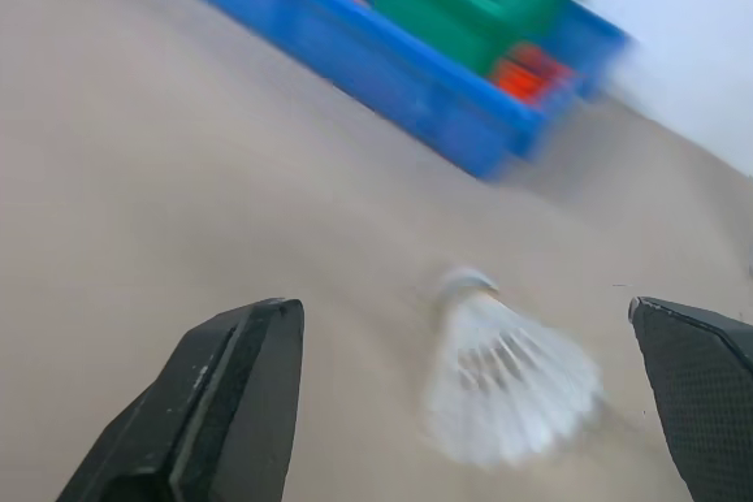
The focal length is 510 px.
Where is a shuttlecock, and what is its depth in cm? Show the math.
Pixel: (513, 389)
Opposite edges: (439, 346), (567, 440)
Size in pixels = √((567 − 439)² + (440 − 346)²) = 159 px
Real size ≈ 6.7 cm
Distance from the camera = focal length × real size ÷ size in pixels = 510 × 6.7 ÷ 159 = 21.5 cm
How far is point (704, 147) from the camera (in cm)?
49.6
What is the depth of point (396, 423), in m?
0.196
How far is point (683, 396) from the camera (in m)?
0.084
